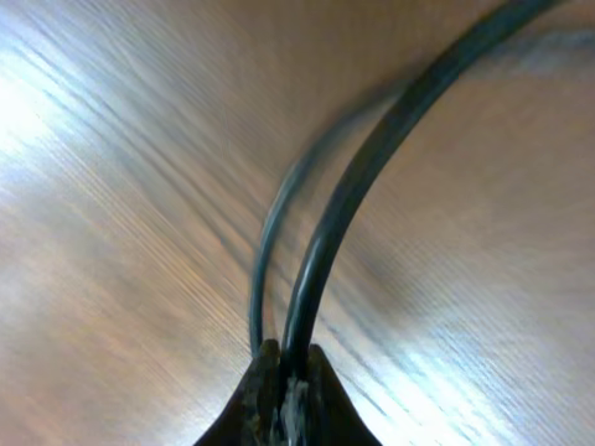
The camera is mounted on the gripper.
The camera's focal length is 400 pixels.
Query: How do the surface at (21, 37) and the surface at (129, 326) compare, which is closer to the camera?
Result: Closer: the surface at (21, 37)
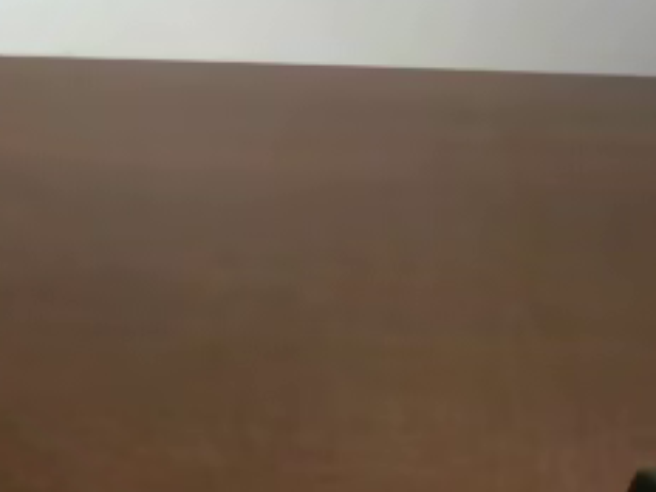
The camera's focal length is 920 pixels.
Query: How do the surface at (431, 77) and the surface at (326, 238) compare, which is closer to the camera?
Result: Closer: the surface at (326, 238)
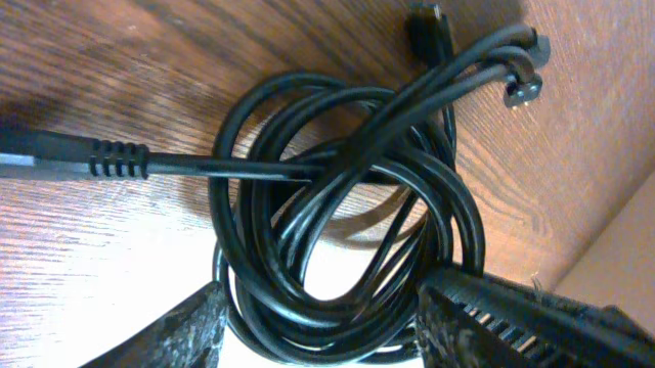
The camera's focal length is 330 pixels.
Query: How do the surface at (311, 97) and the surface at (459, 113) compare, which is closer to the camera?
Result: Closer: the surface at (311, 97)
